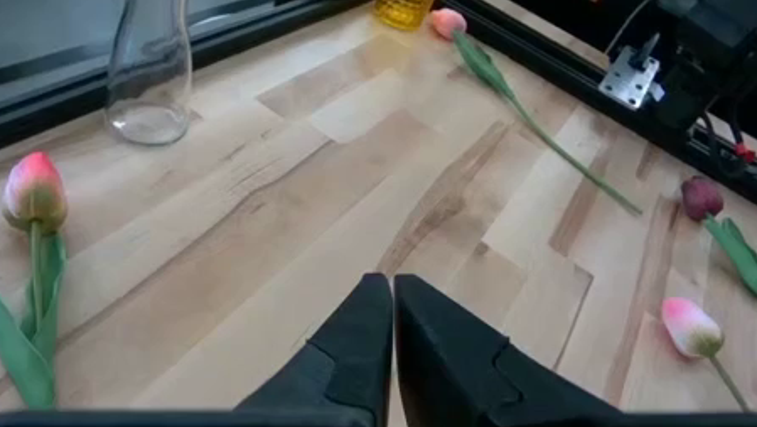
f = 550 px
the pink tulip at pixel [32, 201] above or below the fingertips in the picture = above
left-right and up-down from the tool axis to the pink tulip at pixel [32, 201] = left 7.0 inches, down 1.8 inches
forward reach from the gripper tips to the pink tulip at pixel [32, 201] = 7.0 inches
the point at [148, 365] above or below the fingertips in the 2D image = below
